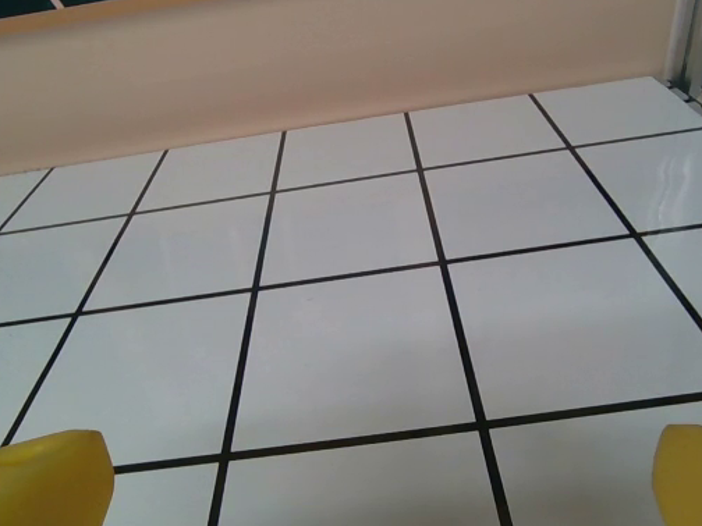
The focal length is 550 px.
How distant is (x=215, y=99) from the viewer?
0.469 meters

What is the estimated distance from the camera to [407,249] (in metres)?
0.299

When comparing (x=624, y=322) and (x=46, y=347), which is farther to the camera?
(x=46, y=347)

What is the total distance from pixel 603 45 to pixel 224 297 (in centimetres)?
37.5

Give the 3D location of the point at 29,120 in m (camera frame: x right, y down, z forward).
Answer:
(-0.277, -0.123, 0.479)

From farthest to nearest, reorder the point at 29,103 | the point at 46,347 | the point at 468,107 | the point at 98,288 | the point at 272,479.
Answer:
the point at 29,103 → the point at 468,107 → the point at 98,288 → the point at 46,347 → the point at 272,479

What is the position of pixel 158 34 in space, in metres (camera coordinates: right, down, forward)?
(-0.154, -0.183, 0.439)

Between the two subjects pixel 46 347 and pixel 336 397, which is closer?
pixel 336 397

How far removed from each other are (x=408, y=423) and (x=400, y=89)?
1.074 ft

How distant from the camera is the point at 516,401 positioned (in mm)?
212

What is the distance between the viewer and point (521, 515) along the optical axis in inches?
6.99

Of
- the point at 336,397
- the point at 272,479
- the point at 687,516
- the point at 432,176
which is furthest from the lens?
the point at 432,176

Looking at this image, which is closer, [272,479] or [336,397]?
[272,479]

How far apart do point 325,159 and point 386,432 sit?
23.6cm

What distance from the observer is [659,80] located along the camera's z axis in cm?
45.8

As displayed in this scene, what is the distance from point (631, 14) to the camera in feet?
1.424

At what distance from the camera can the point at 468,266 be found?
10.99 inches

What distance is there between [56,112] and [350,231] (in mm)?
316

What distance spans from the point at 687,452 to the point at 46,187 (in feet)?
1.539

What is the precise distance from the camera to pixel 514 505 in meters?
0.180

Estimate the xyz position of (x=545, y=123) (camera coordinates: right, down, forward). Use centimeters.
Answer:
(14.0, -10.1, 38.9)

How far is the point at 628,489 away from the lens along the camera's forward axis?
0.178 m

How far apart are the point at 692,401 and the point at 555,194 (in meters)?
0.150
